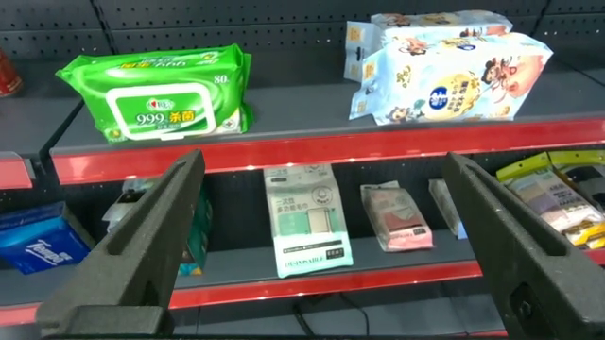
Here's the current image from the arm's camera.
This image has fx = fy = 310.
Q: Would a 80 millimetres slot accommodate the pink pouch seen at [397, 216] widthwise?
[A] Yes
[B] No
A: B
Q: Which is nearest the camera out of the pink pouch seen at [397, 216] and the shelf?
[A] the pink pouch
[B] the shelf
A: B
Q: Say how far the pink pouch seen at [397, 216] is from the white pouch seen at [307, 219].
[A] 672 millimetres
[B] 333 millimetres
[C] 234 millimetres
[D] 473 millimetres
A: C
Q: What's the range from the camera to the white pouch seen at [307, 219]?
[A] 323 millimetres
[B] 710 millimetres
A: B
